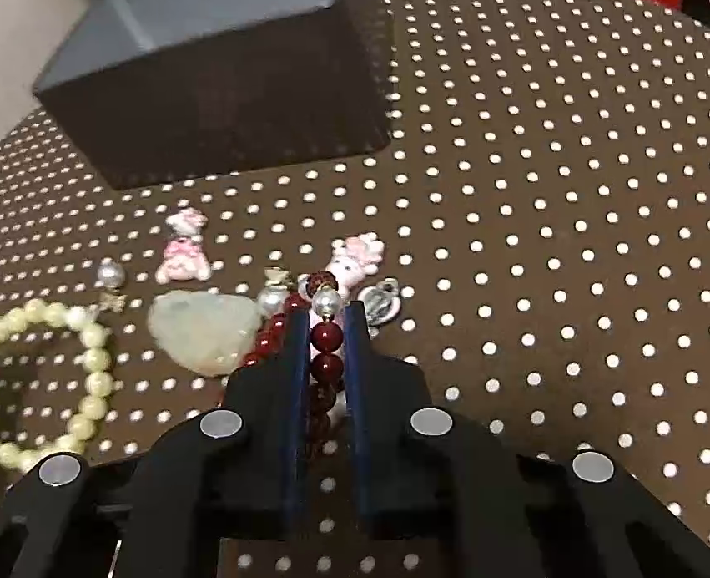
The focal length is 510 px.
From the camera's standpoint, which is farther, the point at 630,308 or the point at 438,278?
the point at 438,278

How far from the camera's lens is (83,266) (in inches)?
8.45

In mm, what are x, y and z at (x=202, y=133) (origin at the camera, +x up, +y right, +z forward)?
(62, -62, 196)

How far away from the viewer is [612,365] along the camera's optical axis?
0.137 metres

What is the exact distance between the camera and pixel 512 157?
18.1 cm

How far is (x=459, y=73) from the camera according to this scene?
0.210 m

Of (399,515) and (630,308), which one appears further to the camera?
(630,308)

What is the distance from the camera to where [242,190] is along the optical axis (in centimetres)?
20.9

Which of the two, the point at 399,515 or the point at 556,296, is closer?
the point at 399,515

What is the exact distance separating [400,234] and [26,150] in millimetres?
270

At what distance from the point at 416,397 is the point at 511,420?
0.062 m

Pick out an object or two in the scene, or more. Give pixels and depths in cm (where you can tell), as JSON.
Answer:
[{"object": "silver charm", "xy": [380, 301], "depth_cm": 16.3}, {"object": "dark red bead bracelet", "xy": [326, 367]}]

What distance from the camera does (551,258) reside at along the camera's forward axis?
0.158 meters

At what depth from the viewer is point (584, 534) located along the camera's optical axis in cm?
5.9

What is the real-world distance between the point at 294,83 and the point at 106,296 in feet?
0.382

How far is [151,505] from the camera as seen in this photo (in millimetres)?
61

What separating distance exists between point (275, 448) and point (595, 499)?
0.048 meters

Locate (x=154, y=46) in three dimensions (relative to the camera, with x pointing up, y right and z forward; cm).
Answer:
(8.5, -7.1, 15.9)
